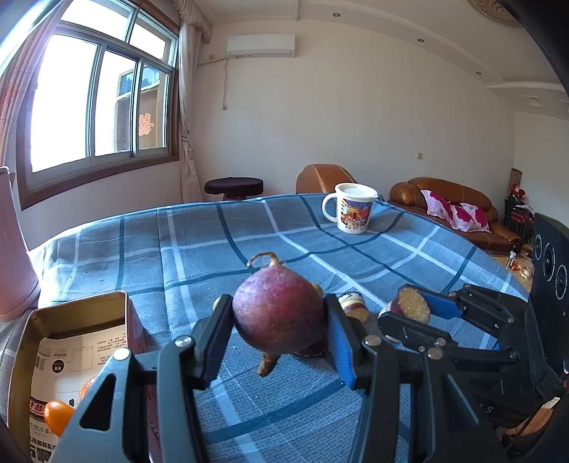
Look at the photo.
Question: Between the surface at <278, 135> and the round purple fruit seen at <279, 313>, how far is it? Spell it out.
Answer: two hundred fifty-two centimetres

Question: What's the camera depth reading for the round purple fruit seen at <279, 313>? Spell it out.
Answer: nine centimetres

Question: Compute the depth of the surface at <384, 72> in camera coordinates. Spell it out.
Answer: one hundred eighty-three centimetres

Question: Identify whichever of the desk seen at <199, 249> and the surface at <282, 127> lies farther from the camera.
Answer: the surface at <282, 127>

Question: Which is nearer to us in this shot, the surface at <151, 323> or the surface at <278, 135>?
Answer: the surface at <151, 323>

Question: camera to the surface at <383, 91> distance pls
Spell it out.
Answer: one hundred ninety-five centimetres

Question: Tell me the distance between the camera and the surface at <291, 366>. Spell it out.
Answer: seventeen centimetres

